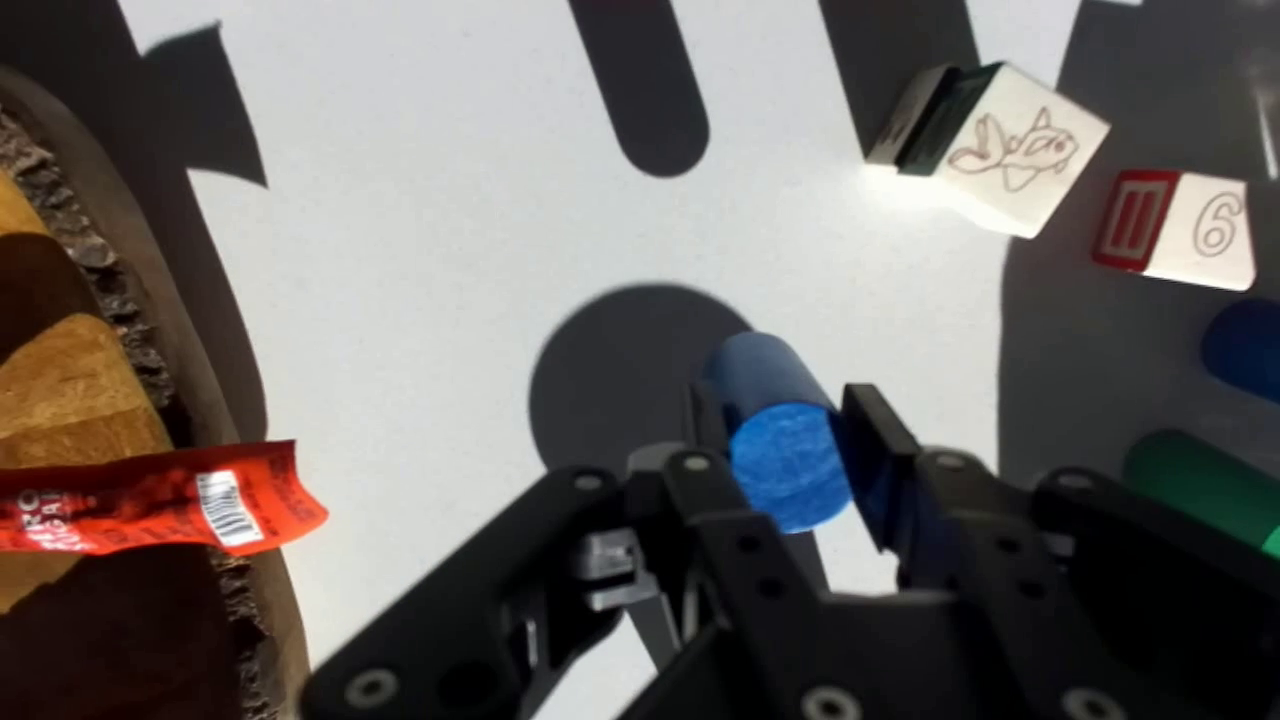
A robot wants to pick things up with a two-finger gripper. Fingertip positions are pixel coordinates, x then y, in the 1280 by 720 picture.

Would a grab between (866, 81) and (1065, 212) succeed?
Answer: Yes

